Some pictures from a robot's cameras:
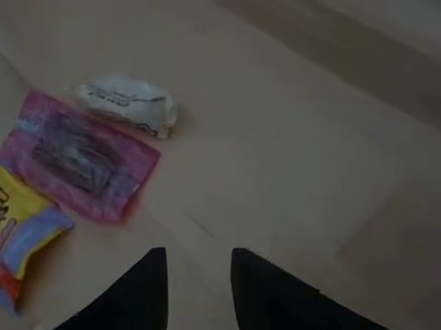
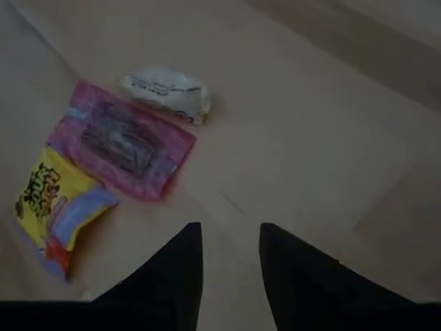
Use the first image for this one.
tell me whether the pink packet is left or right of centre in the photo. Left
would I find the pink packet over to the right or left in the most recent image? Left
